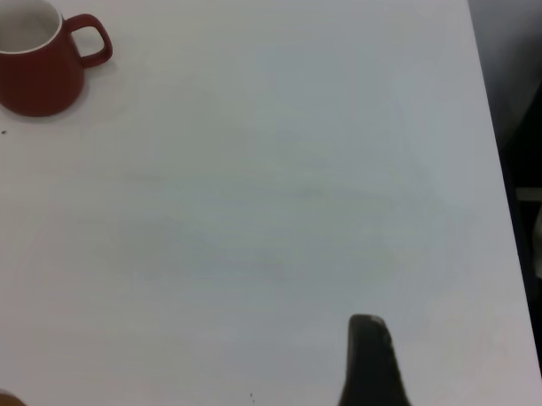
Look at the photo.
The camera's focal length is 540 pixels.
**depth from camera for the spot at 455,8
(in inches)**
~26.9 in

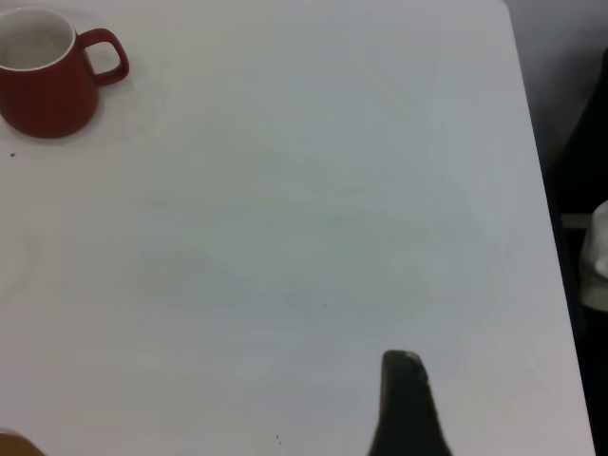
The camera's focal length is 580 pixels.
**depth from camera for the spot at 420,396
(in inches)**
~4.1 in

